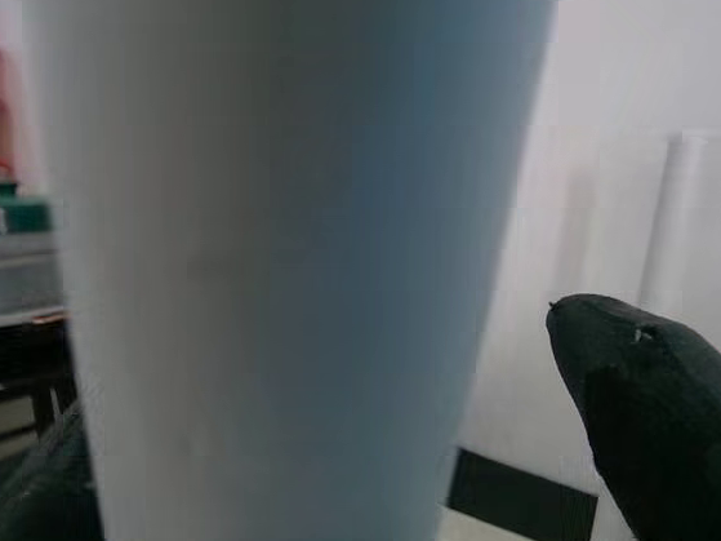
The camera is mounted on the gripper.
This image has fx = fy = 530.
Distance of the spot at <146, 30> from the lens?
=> ~52 mm
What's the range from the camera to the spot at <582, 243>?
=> ~591 mm
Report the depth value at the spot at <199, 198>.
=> ~51 mm
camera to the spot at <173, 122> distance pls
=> ~50 mm
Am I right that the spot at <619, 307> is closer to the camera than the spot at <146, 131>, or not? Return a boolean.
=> false
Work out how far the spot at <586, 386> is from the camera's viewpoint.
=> ~80 mm
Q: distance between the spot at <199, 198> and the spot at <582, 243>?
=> ~601 mm
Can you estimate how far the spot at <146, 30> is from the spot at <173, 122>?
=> ~11 mm
